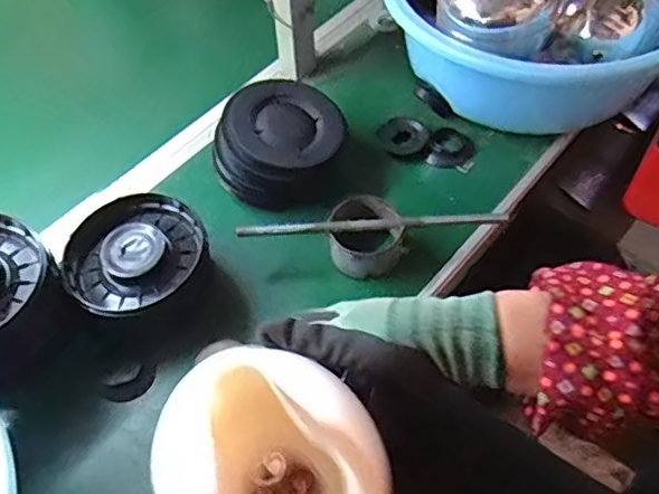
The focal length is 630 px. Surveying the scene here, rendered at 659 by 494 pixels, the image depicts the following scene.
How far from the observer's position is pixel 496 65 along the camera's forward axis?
672mm

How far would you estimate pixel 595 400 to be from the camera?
0.364 metres

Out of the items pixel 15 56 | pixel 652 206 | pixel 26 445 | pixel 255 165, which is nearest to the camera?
pixel 26 445

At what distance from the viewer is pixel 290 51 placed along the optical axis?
836mm

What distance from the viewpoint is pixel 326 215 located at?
70.4cm

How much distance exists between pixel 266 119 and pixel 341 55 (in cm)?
26.6

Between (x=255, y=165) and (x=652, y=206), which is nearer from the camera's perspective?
(x=255, y=165)

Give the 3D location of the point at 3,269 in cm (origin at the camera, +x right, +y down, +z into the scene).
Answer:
(-29.7, 2.1, 55.7)

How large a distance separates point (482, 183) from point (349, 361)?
0.412m

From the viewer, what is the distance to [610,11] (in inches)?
29.62

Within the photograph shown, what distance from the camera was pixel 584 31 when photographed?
0.762 meters

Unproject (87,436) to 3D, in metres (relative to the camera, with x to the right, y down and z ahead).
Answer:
(-0.230, 0.180, 0.584)

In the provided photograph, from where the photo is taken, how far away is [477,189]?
763 mm

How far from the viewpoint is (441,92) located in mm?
792

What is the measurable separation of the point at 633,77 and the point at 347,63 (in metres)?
0.395

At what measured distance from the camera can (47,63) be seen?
3.690ft

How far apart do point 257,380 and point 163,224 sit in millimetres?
397

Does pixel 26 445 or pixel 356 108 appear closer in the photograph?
pixel 26 445

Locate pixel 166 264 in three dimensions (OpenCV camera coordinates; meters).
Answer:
(-0.167, 0.018, 0.630)

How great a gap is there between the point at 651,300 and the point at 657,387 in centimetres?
5.0

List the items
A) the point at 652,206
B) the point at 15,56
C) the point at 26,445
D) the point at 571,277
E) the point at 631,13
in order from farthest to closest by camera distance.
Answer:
the point at 15,56 > the point at 652,206 > the point at 631,13 > the point at 26,445 > the point at 571,277

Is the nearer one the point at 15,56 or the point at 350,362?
the point at 350,362

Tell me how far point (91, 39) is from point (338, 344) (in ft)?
3.211
